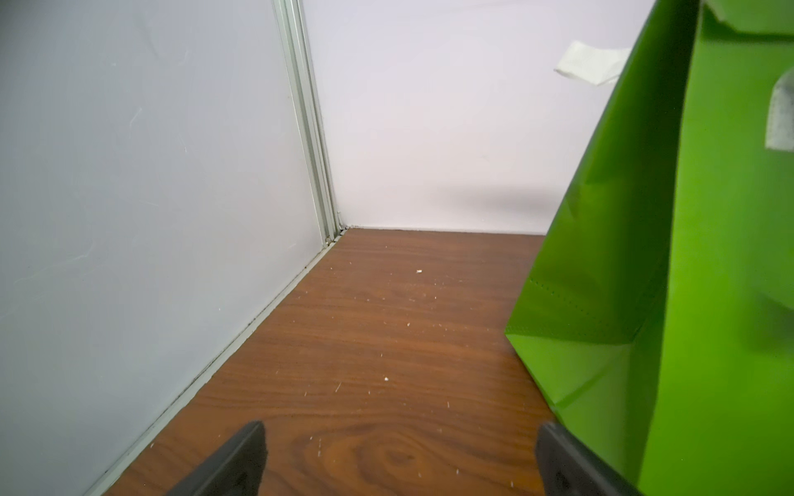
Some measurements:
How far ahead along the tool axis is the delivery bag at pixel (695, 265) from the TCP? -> It's 32 mm.
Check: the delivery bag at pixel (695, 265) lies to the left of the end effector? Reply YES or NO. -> NO
